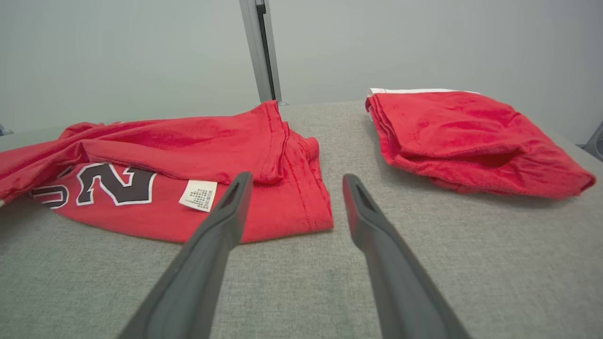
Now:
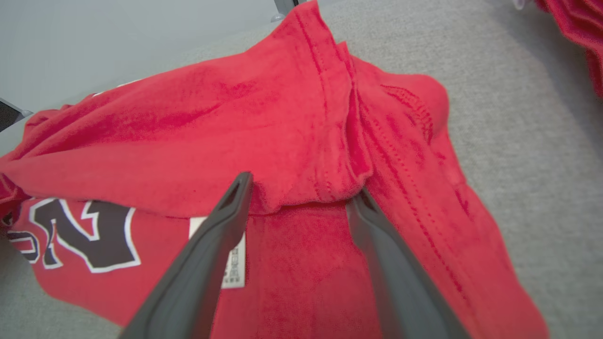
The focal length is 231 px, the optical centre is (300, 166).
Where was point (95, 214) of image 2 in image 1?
[132, 173]
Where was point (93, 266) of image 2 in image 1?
[118, 202]
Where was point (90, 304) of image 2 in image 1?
[107, 224]
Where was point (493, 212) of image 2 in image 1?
[331, 193]
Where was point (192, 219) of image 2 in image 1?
[190, 180]
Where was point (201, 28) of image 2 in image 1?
[200, 102]
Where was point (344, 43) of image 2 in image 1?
[286, 122]
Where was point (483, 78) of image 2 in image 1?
[346, 146]
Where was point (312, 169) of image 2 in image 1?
[254, 165]
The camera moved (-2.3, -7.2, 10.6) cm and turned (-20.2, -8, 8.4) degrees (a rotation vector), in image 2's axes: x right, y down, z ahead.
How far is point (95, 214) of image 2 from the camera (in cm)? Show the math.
Match in image 1: (132, 173)
Lens distortion: small
With the camera's turn undone = (132, 173) rotated by (20.2, 8, -8.4) degrees = (169, 114)
Disparity in y = 114 - 214 = -100 px
Pixels from centre = 114 - 166 = -52 px
Depth = (focal length * move down - pixels from centre * move ahead) / disparity = (231 * (-7.2) - (-52) * 10.6) / (-100) = (-1663.2 - (-551.2)) / (-100) = -1112 / (-100) = 11.1 cm
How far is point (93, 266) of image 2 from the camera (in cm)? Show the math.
Match in image 1: (118, 202)
Lens distortion: too large to triangulate
Estimated depth ~ 11.1 cm
